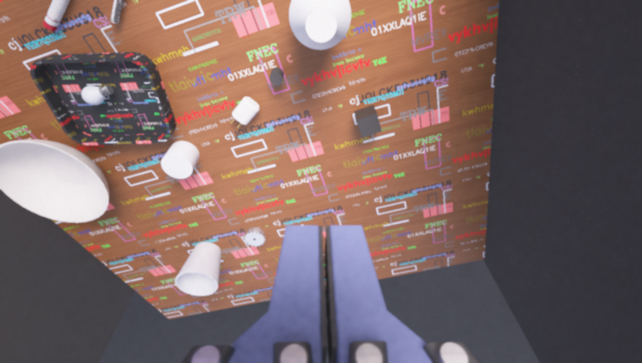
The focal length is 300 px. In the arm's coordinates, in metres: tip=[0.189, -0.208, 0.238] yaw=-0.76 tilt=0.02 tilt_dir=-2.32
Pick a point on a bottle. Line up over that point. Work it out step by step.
Bottle: pixel (319, 22)
Spot straight below the gripper: (315, 34)
Error right in the picture ~ 0.004 m
Error up in the picture ~ 0.011 m
Picture right, in the arm's axes = (cos(yaw), sin(yaw)) = (cos(-0.76), sin(-0.76)) = (0.725, -0.689)
Picture up, in the arm's axes = (-sin(yaw), cos(yaw)) = (0.689, 0.725)
Move = error right * picture right + error up * picture up = 0.004 * (0.725, -0.689) + 0.011 * (0.689, 0.725) = (0.010, 0.005) m
Target = tip + move = (0.189, -0.208) + (0.010, 0.005) = (0.199, -0.203) m
Distance to move = sqrt(0.010**2 + 0.005**2) = 0.011 m
Lined up to begin with (within 0.02 m)? 0.011 < 0.02, so yes
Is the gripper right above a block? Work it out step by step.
Block: pixel (368, 121)
Spot straight below the gripper: (315, 34)
Error right in the picture ~ 0.088 m
Error up in the picture ~ -0.152 m
Picture right, in the arm's axes = (cos(yaw), sin(yaw)) = (cos(-0.76), sin(-0.76)) = (0.725, -0.689)
Picture up, in the arm's axes = (-sin(yaw), cos(yaw)) = (0.689, 0.725)
Move = error right * picture right + error up * picture up = 0.088 * (0.725, -0.689) + (-0.152) * (0.689, 0.725) = (-0.041, -0.171) m
Target = tip + move = (0.189, -0.208) + (-0.041, -0.171) = (0.148, -0.379) m
Distance to move = sqrt((-0.041)**2 + (-0.171)**2) = 0.176 m
Lined up (within 0.02 m)? 0.176 >= 0.02, so no
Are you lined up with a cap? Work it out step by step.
Cap: pixel (276, 76)
Spot straight below the gripper: (315, 34)
Error right in the picture ~ -0.056 m
Error up in the picture ~ -0.086 m
Picture right, in the arm's axes = (cos(yaw), sin(yaw)) = (cos(-0.76), sin(-0.76)) = (0.725, -0.689)
Picture up, in the arm's axes = (-sin(yaw), cos(yaw)) = (0.689, 0.725)
Move = error right * picture right + error up * picture up = -0.056 * (0.725, -0.689) + (-0.086) * (0.689, 0.725) = (-0.100, -0.024) m
Target = tip + move = (0.189, -0.208) + (-0.100, -0.024) = (0.089, -0.232) m
Distance to move = sqrt((-0.100)**2 + (-0.024)**2) = 0.103 m
Lined up (within 0.02 m)? 0.103 >= 0.02, so no
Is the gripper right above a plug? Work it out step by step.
Plug: pixel (245, 111)
Spot straight below the gripper: (315, 34)
Error right in the picture ~ -0.109 m
Error up in the picture ~ -0.144 m
Picture right, in the arm's axes = (cos(yaw), sin(yaw)) = (cos(-0.76), sin(-0.76)) = (0.725, -0.689)
Picture up, in the arm's axes = (-sin(yaw), cos(yaw)) = (0.689, 0.725)
Move = error right * picture right + error up * picture up = -0.109 * (0.725, -0.689) + (-0.144) * (0.689, 0.725) = (-0.178, -0.029) m
Target = tip + move = (0.189, -0.208) + (-0.178, -0.029) = (0.011, -0.237) m
Distance to move = sqrt((-0.178)**2 + (-0.029)**2) = 0.180 m
Lined up (within 0.02 m)? 0.180 >= 0.02, so no
